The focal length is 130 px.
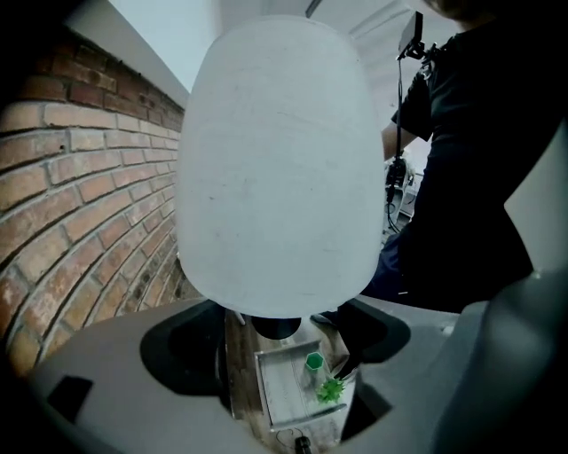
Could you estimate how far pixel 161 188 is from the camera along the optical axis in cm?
45.6

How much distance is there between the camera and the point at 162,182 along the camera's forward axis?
461 millimetres

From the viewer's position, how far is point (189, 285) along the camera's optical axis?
1.875 ft

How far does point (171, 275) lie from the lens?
1.467 feet

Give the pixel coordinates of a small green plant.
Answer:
[331,390]

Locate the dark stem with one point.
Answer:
(276, 328)

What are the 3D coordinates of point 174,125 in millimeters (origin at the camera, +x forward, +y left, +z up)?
(516, 610, 565)

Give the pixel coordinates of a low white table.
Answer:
(280, 390)

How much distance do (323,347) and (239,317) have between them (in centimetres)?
63.4

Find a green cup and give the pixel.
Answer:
(314, 362)

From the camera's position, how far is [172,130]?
0.506m

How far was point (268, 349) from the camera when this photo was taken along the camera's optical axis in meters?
0.737

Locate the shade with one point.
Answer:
(276, 160)

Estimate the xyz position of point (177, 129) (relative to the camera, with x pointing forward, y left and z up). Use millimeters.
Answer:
(562, 620, 568)

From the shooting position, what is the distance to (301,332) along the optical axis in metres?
0.846

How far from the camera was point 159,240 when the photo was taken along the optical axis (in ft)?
1.348
